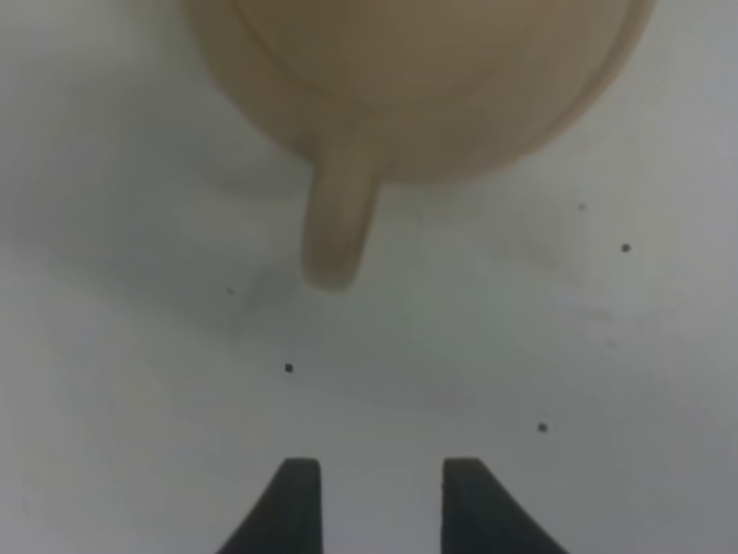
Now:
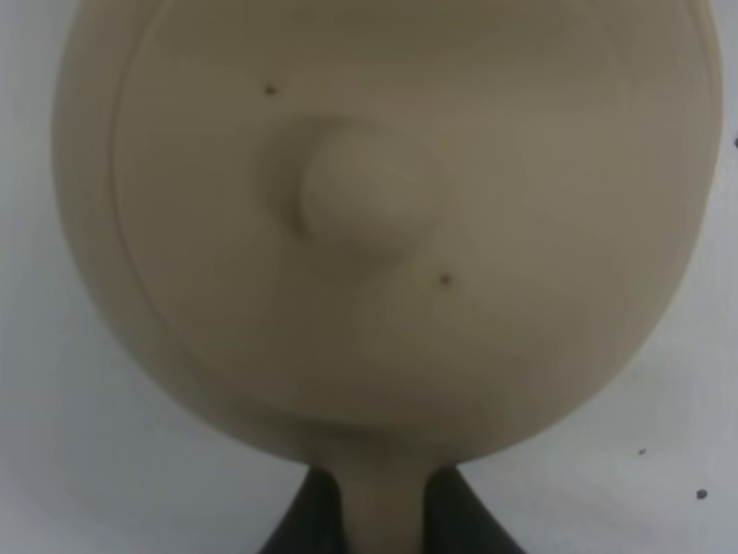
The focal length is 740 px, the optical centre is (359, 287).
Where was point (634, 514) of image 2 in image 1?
[571, 257]
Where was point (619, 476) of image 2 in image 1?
[563, 224]
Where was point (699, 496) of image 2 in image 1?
[623, 249]
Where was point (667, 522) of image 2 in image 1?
[596, 266]
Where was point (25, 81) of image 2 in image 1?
out of view
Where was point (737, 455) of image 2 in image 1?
[658, 211]
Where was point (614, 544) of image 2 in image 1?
[551, 282]
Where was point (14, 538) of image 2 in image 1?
[58, 247]
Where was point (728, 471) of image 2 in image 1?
[650, 224]
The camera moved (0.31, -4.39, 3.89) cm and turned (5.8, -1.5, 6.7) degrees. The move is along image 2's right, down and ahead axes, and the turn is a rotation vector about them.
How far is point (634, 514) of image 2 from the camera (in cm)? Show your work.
Match in image 1: (571, 257)
Lens distortion: small
Corrected for the turn = (571, 257) rotated by (-5.8, 1.5, -6.7) degrees = (591, 306)
Parallax in y = 306 - 514 = -208 px
Pixels from centre = 306 - 287 = 19 px
Depth = (focal length * move down - pixels from centre * move ahead) / parallax = (740 * (-4.39) - 19 * 3.89) / (-208) = (-3248.6 - 73.91) / (-208) = -3322.51 / (-208) = 16.0 cm
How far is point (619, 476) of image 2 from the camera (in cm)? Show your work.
Match in image 1: (563, 224)
Lens distortion: small
Corrected for the turn = (563, 224) rotated by (-5.8, 1.5, -6.7) degrees = (578, 274)
Parallax in y = 274 - 476 = -202 px
Pixels from centre = 274 - 287 = -13 px
Depth = (focal length * move down - pixels from centre * move ahead) / parallax = (740 * (-4.39) - (-13) * 3.89) / (-202) = (-3248.6 - (-50.57)) / (-202) = -3198.03 / (-202) = 15.8 cm
